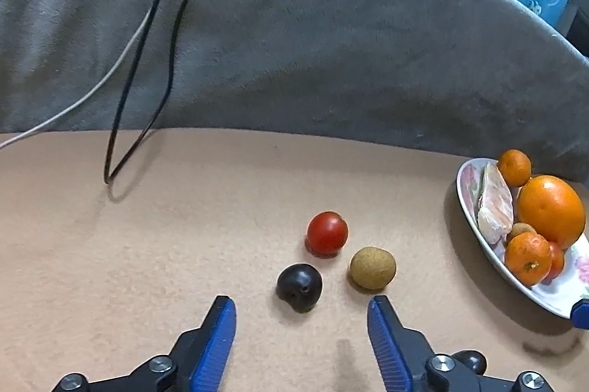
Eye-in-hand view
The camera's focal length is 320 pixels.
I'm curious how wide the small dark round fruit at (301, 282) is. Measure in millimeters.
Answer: 23 millimeters
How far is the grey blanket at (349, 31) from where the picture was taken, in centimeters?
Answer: 20.2 centimeters
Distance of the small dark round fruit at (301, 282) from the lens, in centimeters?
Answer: 15.6 centimeters
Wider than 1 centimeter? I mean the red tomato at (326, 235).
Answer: yes
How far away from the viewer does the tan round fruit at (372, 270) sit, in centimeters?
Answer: 16.7 centimeters
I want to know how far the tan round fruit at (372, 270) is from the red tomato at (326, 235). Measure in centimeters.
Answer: 3.3 centimeters
